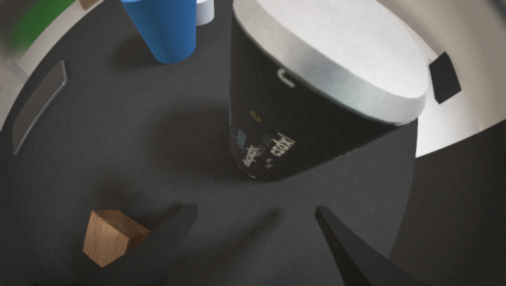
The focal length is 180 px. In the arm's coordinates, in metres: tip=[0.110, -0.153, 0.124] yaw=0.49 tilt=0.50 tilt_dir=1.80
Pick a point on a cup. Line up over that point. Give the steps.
Cup: at (165, 27)
Going straight down, the gripper lands at: (251, 210)
Gap right in the picture ≈ -0.081 m
Gap up in the picture ≈ 0.131 m
Picture right, in the arm's axes = (cos(yaw), sin(yaw)) = (cos(0.49), sin(0.49)) = (0.882, 0.471)
Picture up, in the arm's axes = (-sin(yaw), cos(yaw)) = (-0.471, 0.882)
Move = gap right * picture right + gap up * picture up = -0.081 * (0.882, 0.471) + 0.131 * (-0.471, 0.882) = (-0.133, 0.077) m
Target = tip + move = (0.110, -0.153) + (-0.133, 0.077) = (-0.023, -0.076) m
Distance to move = sqrt((-0.133)^2 + 0.077^2) = 0.154 m
Already lined up (within 0.02 m)? 0.154 >= 0.02, so no
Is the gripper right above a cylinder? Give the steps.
Cylinder: at (204, 12)
Going straight down, the gripper lands at: (251, 210)
Gap right in the picture ≈ -0.065 m
Gap up in the picture ≈ 0.208 m
Picture right, in the arm's axes = (cos(yaw), sin(yaw)) = (cos(0.49), sin(0.49)) = (0.882, 0.471)
Picture up, in the arm's axes = (-sin(yaw), cos(yaw)) = (-0.471, 0.882)
Move = gap right * picture right + gap up * picture up = -0.065 * (0.882, 0.471) + 0.208 * (-0.471, 0.882) = (-0.155, 0.153) m
Target = tip + move = (0.110, -0.153) + (-0.155, 0.153) = (-0.045, 0.000) m
Distance to move = sqrt((-0.155)^2 + 0.153^2) = 0.218 m
Lined up (within 0.02 m)? 0.218 >= 0.02, so no
